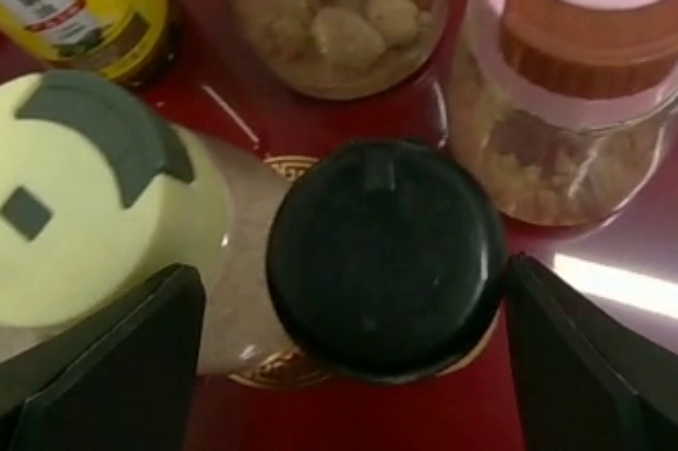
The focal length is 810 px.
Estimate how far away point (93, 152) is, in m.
0.142
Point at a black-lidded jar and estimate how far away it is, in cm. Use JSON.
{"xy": [386, 251], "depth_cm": 13.3}
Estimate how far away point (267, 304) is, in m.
0.197
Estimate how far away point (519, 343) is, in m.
0.138
